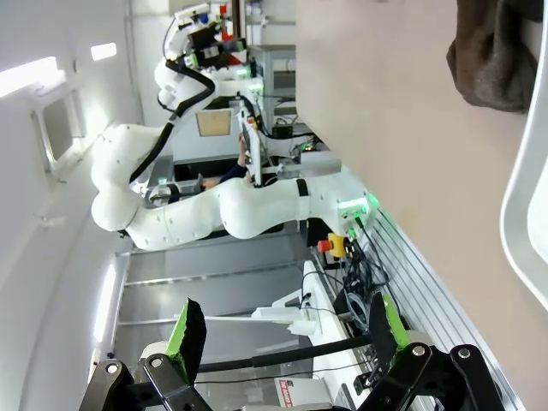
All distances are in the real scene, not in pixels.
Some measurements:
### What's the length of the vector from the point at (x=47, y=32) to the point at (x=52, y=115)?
0.79 m.

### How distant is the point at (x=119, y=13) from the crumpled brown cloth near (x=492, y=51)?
5.16 m.

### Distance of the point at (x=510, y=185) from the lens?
0.20 m.

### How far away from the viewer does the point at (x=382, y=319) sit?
0.11 m.

